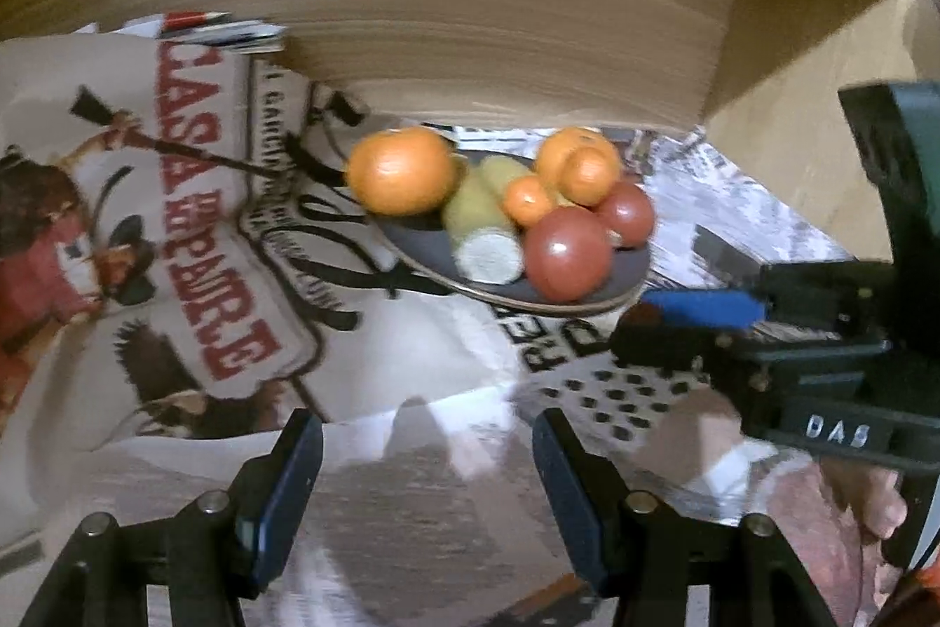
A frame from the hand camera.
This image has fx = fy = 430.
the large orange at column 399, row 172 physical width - 64 millimetres
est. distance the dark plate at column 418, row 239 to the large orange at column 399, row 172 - 43 millimetres
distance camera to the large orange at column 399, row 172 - 220 millimetres
